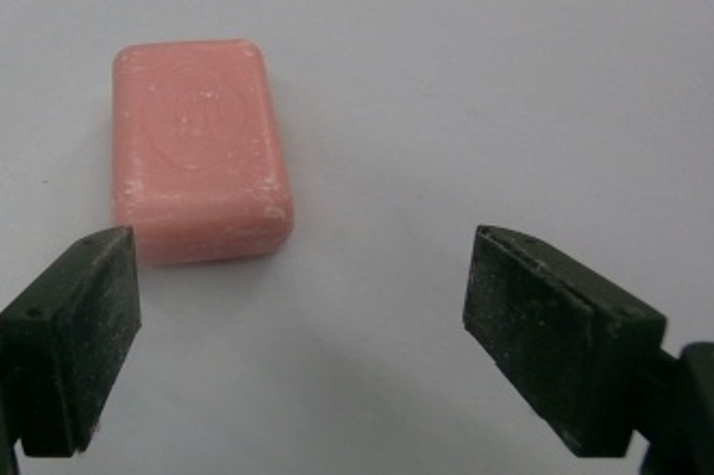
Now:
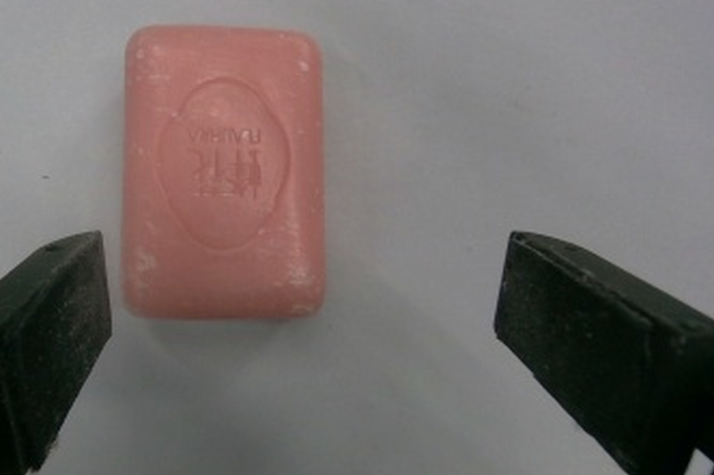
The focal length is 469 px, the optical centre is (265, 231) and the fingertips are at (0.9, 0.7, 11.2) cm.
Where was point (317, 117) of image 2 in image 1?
[264, 84]
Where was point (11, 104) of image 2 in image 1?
[18, 134]
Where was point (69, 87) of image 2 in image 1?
[67, 119]
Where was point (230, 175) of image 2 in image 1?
[200, 121]
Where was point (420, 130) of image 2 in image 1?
[356, 118]
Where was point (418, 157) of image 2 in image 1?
[359, 136]
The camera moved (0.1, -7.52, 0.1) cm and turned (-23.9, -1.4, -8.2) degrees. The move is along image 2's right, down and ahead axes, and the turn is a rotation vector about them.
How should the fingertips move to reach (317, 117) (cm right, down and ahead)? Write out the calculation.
Match in image 1: (264, 84)
Lens distortion: small
With the camera's turn undone = (264, 84) rotated by (23.9, 1.4, 8.2) degrees = (320, -178)
Parallax in y = -178 - 117 = -295 px
Pixels from centre = -178 - 231 = -409 px
Depth = (focal length · move down - pixels from centre · move ahead) / parallax = (469 · (-7.52) - (-409) · 0.1) / (-295) = (-3526.88 - (-40.9)) / (-295) = -3485.98 / (-295) = 11.8 cm
Right of the camera = (x - centre x) · depth / focal length = (317 - 265) · 11.8 / 469 = 1.3 cm
Down from the camera = (y - centre y) · depth / focal length = (117 - 231) · 11.8 / 469 = -2.9 cm
Offset = (right, down, depth) - fingertips = (1.3, -2.9, 11.8) - (0.9, 0.7, 11.2) = (0.4, -3.6, 0.6) cm
Between the fingers? no
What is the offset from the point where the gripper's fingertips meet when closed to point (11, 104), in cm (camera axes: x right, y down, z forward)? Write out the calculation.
Match in image 1: (18, 134)
Lens distortion: small
With the camera's turn undone = (18, 134) rotated by (23.9, 1.4, 8.2) degrees = (15, -146)
Parallax in y = -146 - 104 = -250 px
Pixels from centre = -146 - 231 = -377 px
Depth = (focal length · move down - pixels from centre · move ahead) / parallax = (469 · (-7.52) - (-377) · 0.1) / (-250) = (-3526.88 - (-37.7)) / (-250) = -3489.18 / (-250) = 14.0 cm
Right of the camera = (x - centre x) · depth / focal length = (11 - 265) · 14.0 / 469 = -7.6 cm
Down from the camera = (y - centre y) · depth / focal length = (104 - 231) · 14.0 / 469 = -3.8 cm
Offset = (right, down, depth) - fingertips = (-7.6, -3.8, 14.0) - (0.9, 0.7, 11.2) = (-8.5, -4.5, 2.8) cm
Between the fingers? no
